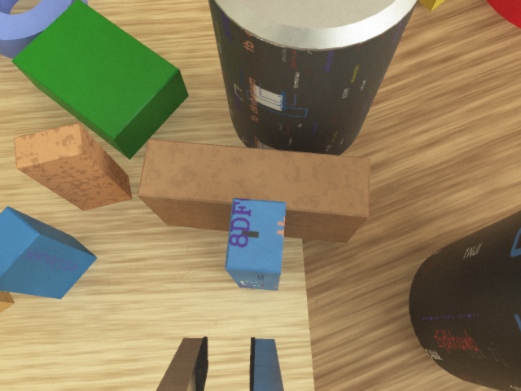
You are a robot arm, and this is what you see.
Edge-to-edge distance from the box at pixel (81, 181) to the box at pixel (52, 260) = 1.4 cm
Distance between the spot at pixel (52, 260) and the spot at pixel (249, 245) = 9.3 cm
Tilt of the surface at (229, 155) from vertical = 90°
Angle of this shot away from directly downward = 17°
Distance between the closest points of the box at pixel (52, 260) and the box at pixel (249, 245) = 7.3 cm
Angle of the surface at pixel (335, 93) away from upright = 0°
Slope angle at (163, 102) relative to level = 90°
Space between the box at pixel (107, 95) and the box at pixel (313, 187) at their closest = 2.7 cm
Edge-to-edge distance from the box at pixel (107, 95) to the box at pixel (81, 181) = 0.9 cm
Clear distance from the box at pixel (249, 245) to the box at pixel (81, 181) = 6.3 cm
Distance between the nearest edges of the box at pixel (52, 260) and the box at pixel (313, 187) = 3.8 cm
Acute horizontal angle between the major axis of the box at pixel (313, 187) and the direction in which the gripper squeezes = 5°
